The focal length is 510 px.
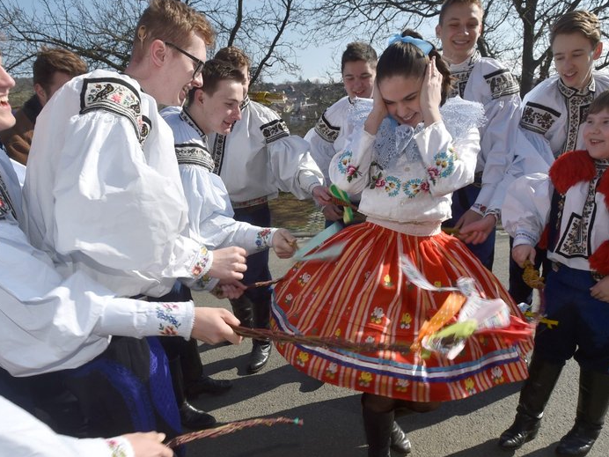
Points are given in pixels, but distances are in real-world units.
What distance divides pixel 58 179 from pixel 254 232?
110 centimetres

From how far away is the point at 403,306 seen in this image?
199 centimetres

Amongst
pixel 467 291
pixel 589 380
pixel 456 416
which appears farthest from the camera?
pixel 456 416

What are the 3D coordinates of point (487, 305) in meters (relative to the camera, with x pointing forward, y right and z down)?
(1.91, 0.69, 0.29)

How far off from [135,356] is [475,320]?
46.0 inches

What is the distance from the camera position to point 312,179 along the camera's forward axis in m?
3.13

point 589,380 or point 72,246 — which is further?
point 589,380

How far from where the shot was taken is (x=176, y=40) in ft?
6.42

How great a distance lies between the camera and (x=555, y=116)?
9.22 feet

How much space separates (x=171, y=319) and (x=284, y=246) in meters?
0.95

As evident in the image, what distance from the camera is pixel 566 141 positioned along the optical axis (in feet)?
9.28

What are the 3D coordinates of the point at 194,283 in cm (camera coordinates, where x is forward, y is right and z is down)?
(205, -44, 22)

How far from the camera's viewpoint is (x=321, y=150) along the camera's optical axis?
3689 mm

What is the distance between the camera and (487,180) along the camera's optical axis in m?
2.89

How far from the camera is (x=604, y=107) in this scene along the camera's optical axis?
2.20 m

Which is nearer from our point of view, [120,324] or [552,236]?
[120,324]

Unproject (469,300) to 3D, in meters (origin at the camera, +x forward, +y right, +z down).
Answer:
(1.95, 0.63, 0.28)

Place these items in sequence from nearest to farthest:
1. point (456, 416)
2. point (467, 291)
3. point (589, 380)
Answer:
point (467, 291)
point (589, 380)
point (456, 416)

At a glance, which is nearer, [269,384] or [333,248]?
[333,248]

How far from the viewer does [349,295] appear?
2.05 metres

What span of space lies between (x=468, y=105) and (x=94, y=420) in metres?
1.96

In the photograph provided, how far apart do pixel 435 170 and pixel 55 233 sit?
1400 millimetres

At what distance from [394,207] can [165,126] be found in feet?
3.25
